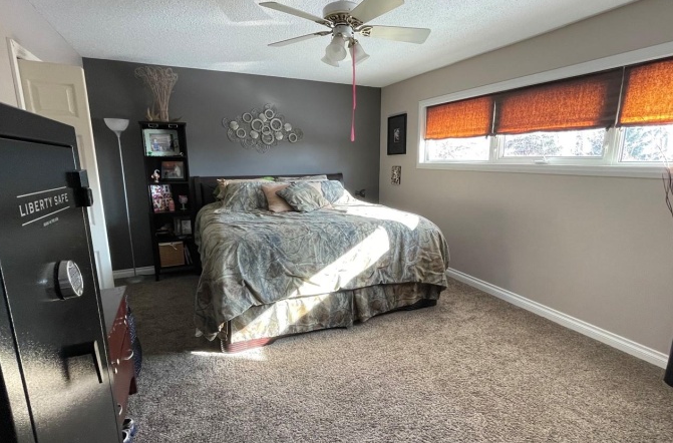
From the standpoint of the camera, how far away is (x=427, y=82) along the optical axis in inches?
155

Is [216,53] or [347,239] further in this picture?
[216,53]

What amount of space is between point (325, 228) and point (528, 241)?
1742 millimetres

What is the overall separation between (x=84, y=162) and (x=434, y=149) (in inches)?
131

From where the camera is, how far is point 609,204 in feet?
7.62

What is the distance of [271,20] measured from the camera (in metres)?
2.52

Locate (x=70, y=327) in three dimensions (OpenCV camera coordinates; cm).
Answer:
(-46, 18, 61)

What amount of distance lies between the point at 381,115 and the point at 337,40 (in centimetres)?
279

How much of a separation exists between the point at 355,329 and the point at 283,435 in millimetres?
1105

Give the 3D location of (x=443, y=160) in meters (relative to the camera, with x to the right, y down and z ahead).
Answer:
(1.21, -0.68, 3.86)

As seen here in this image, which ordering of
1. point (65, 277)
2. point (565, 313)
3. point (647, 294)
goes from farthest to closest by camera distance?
point (565, 313) > point (647, 294) > point (65, 277)

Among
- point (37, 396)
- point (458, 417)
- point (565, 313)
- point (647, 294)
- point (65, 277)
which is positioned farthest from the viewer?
point (565, 313)

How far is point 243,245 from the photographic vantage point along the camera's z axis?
2.30 meters

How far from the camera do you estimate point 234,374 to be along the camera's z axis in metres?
2.10

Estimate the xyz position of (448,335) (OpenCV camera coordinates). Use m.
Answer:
(0.83, 0.84, 2.53)

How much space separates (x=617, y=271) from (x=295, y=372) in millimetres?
2261

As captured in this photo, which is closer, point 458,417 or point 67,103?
point 458,417

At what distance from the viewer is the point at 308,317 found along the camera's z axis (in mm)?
2519

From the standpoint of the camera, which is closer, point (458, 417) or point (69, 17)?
point (458, 417)

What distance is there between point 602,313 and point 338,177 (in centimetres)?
315

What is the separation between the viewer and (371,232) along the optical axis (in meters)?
2.66

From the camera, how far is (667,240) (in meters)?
2.07

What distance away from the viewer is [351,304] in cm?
265
